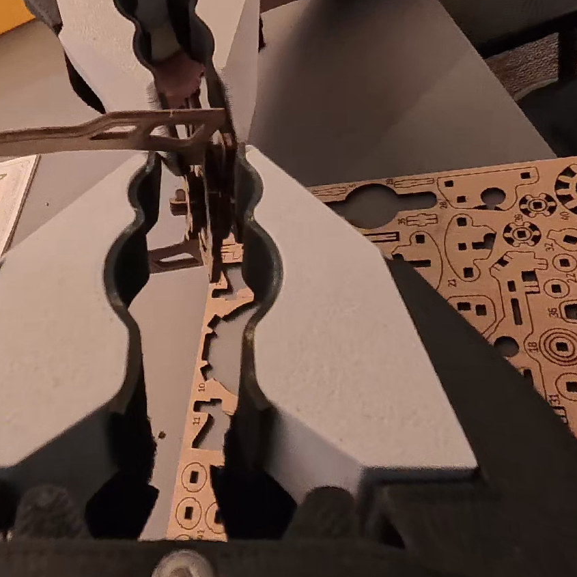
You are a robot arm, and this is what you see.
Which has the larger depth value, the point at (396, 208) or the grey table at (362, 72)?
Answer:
The grey table at (362, 72)
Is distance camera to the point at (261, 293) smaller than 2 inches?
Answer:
No
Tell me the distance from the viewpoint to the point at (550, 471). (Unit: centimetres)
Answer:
Approximately 7.3 centimetres
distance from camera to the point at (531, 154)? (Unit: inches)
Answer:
Approximately 9.9 inches
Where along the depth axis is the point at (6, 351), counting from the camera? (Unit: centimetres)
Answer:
Approximately 7.5 centimetres
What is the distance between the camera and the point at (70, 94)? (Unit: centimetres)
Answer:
Approximately 37.6 centimetres
